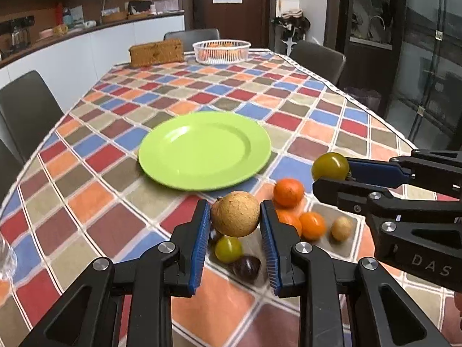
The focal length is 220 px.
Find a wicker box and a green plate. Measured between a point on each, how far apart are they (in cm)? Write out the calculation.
Wicker box: pixel (168, 51), depth ≈ 91.0 cm
Green plate: pixel (205, 150), depth ≈ 37.3 cm
Difference across the image ≈ 51.5 cm
Depth difference = 91.0 − 37.3 = 53.7 cm
Distance = √(difference across the image² + depth difference²) = √(51.5² + 53.7²) = 74.4 cm
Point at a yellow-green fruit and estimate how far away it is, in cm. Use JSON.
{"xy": [332, 165], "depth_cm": 14.9}
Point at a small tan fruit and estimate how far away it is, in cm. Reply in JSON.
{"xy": [234, 213], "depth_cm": 11.4}
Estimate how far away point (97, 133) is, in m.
0.433
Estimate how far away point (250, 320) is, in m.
0.161
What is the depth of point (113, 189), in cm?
29.6
